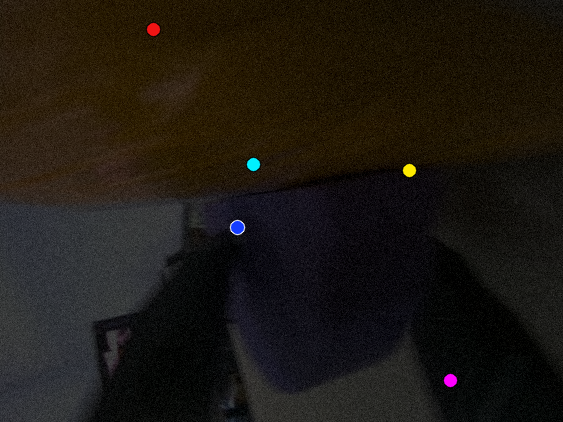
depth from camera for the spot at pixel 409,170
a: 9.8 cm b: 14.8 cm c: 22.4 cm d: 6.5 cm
d
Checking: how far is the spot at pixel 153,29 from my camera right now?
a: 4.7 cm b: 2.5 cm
b
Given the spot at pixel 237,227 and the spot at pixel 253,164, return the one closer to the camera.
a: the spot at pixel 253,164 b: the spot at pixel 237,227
a
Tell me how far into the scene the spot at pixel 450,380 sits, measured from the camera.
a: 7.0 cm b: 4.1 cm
a
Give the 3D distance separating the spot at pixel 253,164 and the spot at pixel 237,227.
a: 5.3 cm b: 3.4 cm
b
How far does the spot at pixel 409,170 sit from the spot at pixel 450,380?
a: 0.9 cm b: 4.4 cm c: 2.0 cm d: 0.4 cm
b
